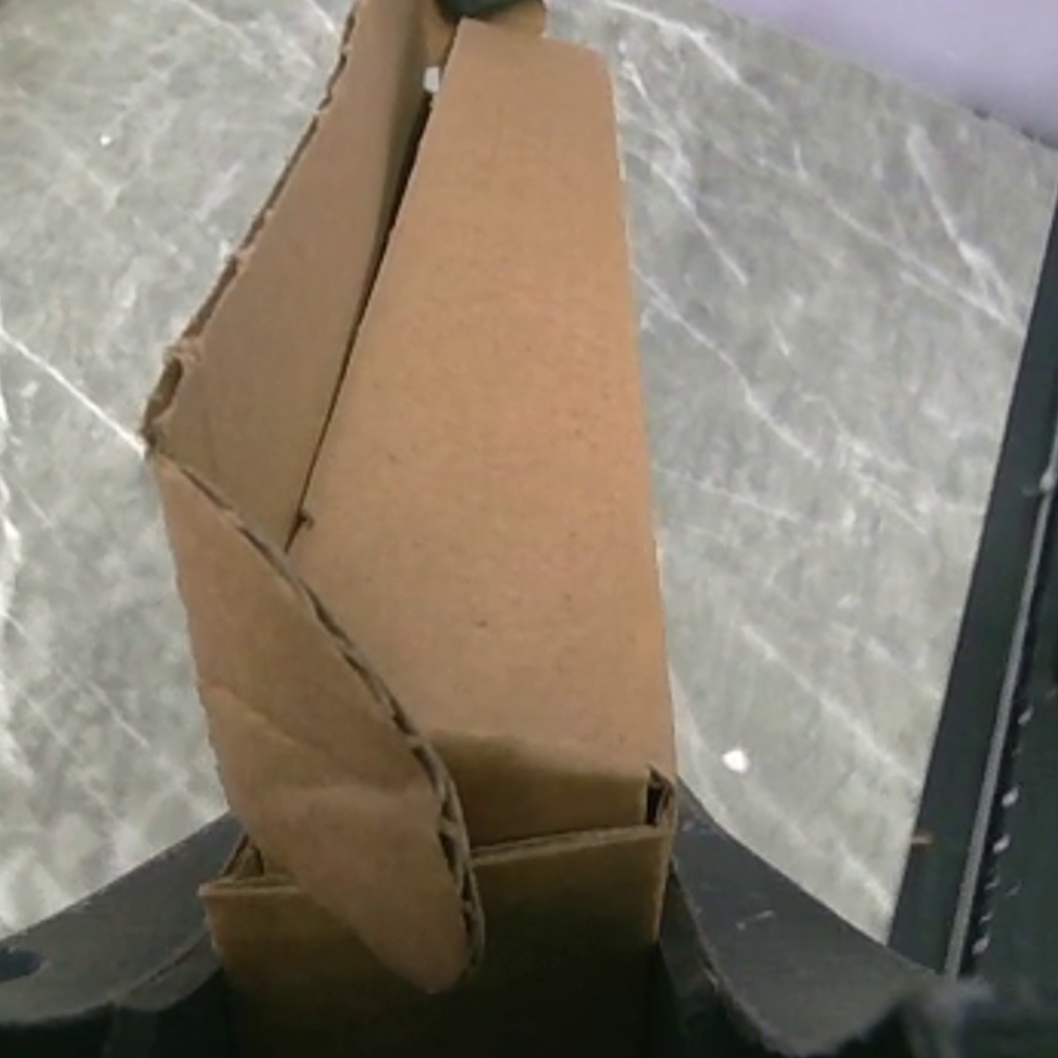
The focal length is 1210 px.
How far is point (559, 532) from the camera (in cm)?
9.8
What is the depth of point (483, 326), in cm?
12.5
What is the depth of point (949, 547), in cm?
52.3
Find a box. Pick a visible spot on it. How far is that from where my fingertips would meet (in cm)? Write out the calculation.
Where the fingertips would meet: at (491, 751), depth ≈ 14.9 cm
Box: at (403, 470), depth ≈ 10.1 cm
Ahead = object depth − fingertip depth = 10.1 − 14.9 = -4.8 cm
Right of the fingertips ≈ -0.5 cm
Down from the fingertips ≈ -2.9 cm
Straight-line distance = √(ahead² + right² + down²) = √((-4.8)² + (-0.5)² + (-2.9)²) = 5.6 cm
